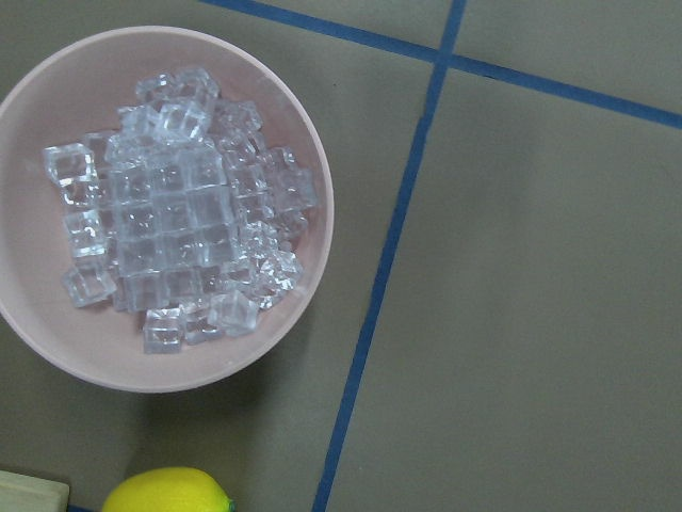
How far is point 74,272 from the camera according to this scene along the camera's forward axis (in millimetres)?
318

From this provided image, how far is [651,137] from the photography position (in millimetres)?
360

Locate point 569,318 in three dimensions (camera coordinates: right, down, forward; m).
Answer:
(0.169, 0.048, 0.366)

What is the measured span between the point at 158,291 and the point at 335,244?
128mm

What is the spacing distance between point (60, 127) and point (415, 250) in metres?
0.249

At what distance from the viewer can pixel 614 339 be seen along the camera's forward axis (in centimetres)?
36.6

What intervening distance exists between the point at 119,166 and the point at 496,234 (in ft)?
0.861

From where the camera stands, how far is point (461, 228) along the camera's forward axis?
36.4 centimetres

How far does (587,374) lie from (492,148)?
0.183 metres

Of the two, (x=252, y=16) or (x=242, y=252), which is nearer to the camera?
(x=242, y=252)

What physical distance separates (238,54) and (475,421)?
29.9cm

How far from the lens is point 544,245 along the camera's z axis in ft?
1.195

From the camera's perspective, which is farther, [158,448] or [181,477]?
[158,448]

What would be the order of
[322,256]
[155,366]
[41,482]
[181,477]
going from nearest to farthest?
[322,256], [155,366], [181,477], [41,482]

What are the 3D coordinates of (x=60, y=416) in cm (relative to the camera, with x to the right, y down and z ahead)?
(-21.4, 12.3, 37.3)

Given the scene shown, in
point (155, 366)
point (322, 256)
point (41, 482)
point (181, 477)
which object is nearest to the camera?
point (322, 256)

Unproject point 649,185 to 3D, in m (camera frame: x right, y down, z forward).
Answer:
(0.226, -0.051, 0.362)

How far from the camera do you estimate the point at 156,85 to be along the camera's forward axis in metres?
0.306

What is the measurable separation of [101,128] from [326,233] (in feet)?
0.570

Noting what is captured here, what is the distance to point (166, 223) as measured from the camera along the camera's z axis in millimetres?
309

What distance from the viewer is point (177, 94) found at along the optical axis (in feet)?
0.993

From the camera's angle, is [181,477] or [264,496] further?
[264,496]

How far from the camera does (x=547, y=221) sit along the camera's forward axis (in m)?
0.363
